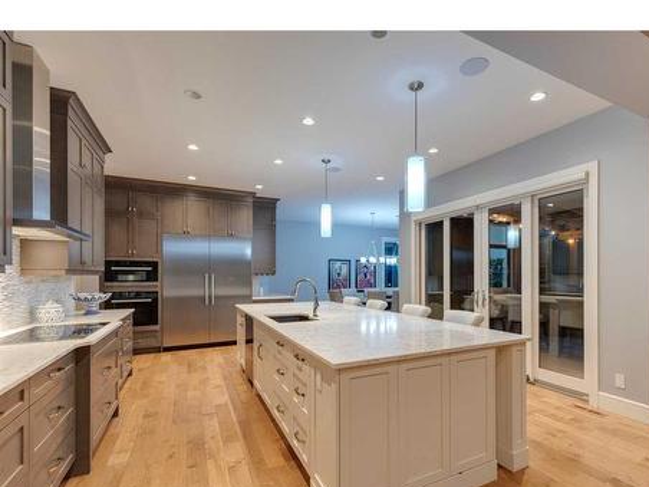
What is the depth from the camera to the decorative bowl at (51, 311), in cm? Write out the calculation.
Opposite edges: (34, 313), (65, 313)
True size across the view ≈ 25.7 cm
Size in the image = 65 - 34 = 31 px
Focal length ≈ 350 px
Distance from the camera = focal length × true size / size in the image = 350 × 25.7 / 31 = 290.2 cm
